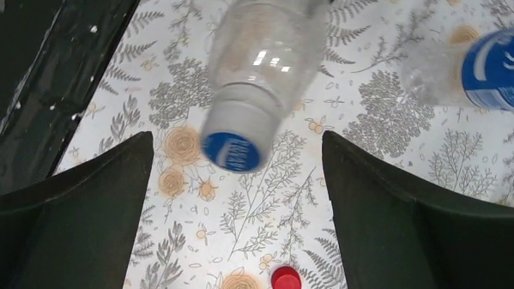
gap fingertips the red cap at column 286, row 279 (cm): 27.4
